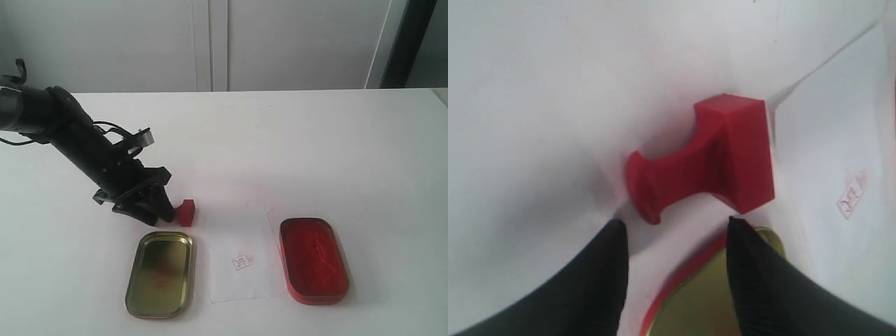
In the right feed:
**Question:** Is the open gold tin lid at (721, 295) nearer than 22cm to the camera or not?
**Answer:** Yes

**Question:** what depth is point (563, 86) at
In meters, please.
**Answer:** Around 0.106m

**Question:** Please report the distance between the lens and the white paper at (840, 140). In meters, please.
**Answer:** Around 0.195m

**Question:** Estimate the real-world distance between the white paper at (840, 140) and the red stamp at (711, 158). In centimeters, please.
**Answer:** Around 10.7cm

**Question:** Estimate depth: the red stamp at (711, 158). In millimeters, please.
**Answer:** Around 126mm

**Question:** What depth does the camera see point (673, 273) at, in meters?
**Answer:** Around 0.143m

